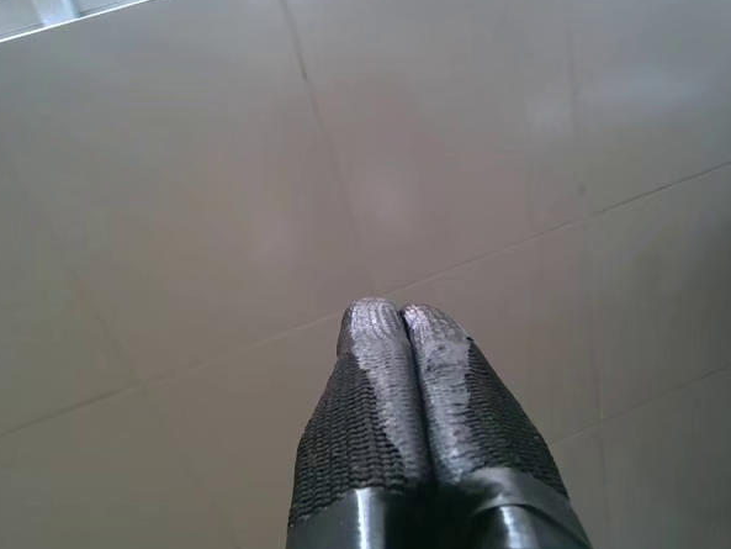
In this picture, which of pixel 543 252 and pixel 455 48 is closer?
pixel 455 48

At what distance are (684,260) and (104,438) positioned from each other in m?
0.550

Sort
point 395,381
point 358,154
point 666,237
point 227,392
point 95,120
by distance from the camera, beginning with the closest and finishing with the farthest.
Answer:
point 395,381 → point 95,120 → point 358,154 → point 227,392 → point 666,237

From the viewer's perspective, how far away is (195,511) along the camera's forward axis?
1.485 ft

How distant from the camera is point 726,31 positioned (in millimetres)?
409

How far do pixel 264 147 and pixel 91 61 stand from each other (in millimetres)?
113

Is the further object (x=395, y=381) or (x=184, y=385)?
(x=184, y=385)

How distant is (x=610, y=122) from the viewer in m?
0.412

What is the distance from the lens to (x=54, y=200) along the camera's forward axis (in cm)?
32.7

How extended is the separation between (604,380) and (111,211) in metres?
0.485

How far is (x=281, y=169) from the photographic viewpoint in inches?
13.98

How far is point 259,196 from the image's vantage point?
1.177 feet

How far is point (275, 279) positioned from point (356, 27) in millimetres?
188

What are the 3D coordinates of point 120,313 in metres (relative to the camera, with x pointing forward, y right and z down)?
(0.367, -0.179, 0.029)

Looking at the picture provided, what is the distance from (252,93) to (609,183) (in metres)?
0.309

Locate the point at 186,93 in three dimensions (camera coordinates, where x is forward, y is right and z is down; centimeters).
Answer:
(32.1, -11.5, -11.6)

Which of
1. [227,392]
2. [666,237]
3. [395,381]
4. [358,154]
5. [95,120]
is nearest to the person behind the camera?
[395,381]

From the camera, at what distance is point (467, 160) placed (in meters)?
0.390

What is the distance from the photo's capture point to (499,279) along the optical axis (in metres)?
0.441

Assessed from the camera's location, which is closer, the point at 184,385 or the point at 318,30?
the point at 318,30

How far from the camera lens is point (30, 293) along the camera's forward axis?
0.345m

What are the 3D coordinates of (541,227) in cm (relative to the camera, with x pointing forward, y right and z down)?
(43.2, 15.3, -4.1)

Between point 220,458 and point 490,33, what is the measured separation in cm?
40.4
